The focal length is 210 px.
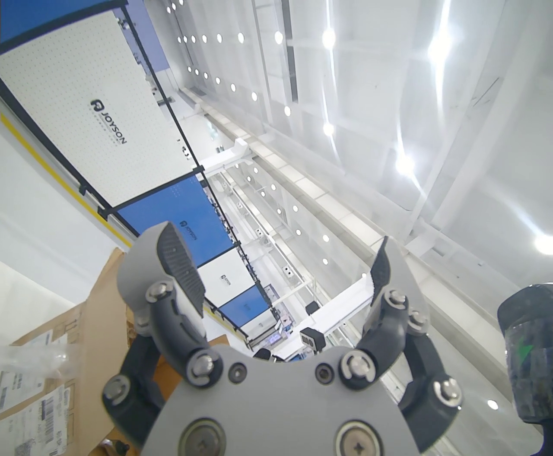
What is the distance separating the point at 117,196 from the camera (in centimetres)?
212.8

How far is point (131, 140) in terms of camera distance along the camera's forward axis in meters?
1.908

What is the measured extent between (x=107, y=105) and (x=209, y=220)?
164.6 centimetres

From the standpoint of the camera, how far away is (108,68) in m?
1.516

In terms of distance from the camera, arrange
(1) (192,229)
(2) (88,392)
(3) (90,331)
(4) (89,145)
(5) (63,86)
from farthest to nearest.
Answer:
(1) (192,229) → (4) (89,145) → (5) (63,86) → (3) (90,331) → (2) (88,392)

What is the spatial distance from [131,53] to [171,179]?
1158 millimetres

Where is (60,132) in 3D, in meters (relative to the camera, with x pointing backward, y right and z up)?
(-1.582, -1.860, 0.796)

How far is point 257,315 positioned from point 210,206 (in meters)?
3.776

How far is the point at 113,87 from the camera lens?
1608 millimetres

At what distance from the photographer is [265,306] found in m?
5.423

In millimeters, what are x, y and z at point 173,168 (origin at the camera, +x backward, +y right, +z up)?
(-2270, -1216, 665)

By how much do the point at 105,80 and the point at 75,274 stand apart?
5.053 feet

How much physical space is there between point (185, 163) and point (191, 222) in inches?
33.11

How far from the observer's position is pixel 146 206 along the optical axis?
2357 millimetres

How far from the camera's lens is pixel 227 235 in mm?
3307

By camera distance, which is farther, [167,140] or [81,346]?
[167,140]

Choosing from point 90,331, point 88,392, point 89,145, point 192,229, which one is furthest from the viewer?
point 192,229

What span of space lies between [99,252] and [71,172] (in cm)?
79.5

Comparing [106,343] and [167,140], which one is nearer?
[106,343]

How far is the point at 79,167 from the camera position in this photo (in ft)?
5.914

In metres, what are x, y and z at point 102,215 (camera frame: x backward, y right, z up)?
(-2.119, -1.926, 0.136)

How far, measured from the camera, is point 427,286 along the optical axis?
19.481 feet

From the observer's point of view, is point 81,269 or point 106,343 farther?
point 81,269
